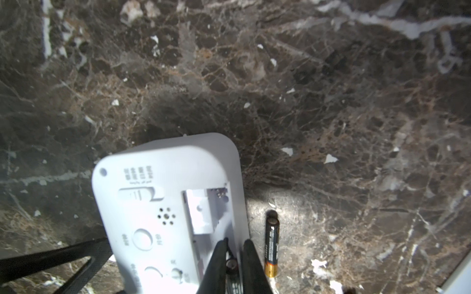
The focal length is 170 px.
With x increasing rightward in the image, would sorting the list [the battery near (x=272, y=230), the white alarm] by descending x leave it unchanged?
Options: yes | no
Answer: yes
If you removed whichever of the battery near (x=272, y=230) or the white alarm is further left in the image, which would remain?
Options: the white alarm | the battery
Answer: the battery
